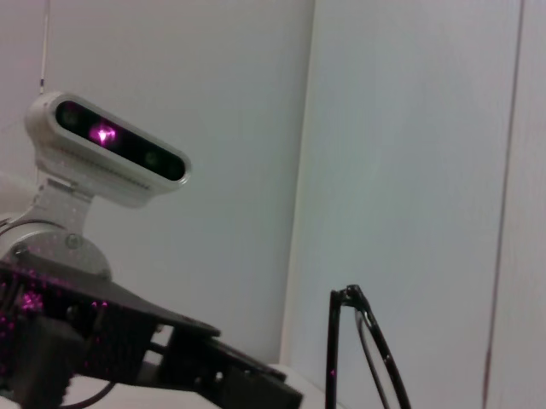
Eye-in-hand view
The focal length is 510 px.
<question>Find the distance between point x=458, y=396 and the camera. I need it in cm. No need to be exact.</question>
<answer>Close to 52 cm.</answer>
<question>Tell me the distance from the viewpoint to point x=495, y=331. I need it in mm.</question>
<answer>Point x=495, y=331 sits about 488 mm away.</answer>
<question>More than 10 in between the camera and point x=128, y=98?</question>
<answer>Yes</answer>
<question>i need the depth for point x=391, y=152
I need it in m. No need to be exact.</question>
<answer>Roughly 0.63 m from the viewpoint.</answer>
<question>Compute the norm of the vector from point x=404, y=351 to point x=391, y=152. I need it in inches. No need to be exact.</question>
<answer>Somewhere around 9 in.</answer>
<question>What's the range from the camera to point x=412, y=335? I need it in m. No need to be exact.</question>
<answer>Somewhere near 0.58 m.</answer>
